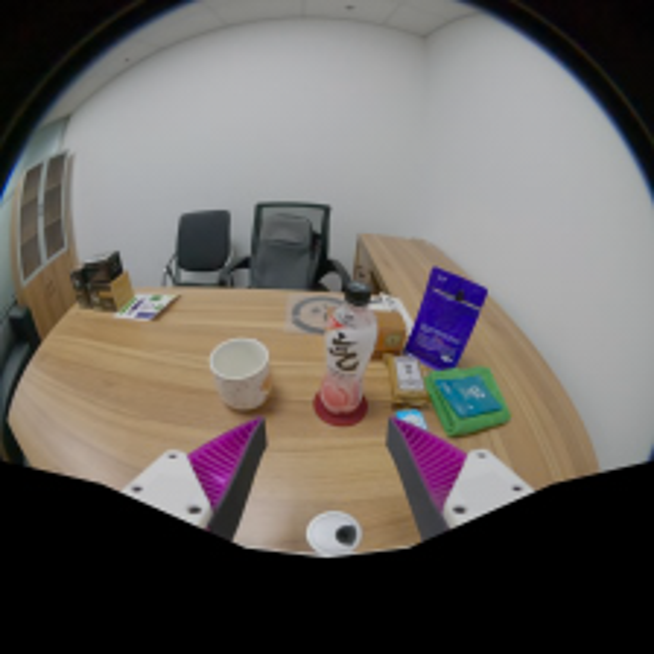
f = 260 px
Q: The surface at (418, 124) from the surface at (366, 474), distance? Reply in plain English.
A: Around 192.7 centimeters.
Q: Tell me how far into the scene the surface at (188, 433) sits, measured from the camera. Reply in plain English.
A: Somewhere near 32.9 centimeters.
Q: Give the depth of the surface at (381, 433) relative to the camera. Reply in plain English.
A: It's 37.2 centimeters away.
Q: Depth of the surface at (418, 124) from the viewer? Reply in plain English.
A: I'd estimate 123.6 centimeters.
